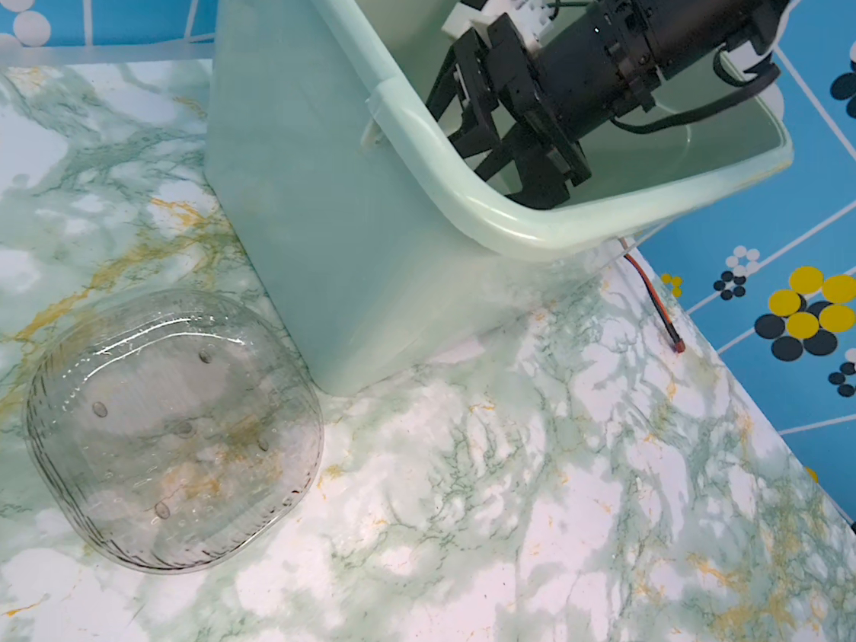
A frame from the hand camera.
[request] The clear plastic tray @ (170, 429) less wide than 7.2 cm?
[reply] No
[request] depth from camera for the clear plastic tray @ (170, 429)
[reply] 29.4 cm
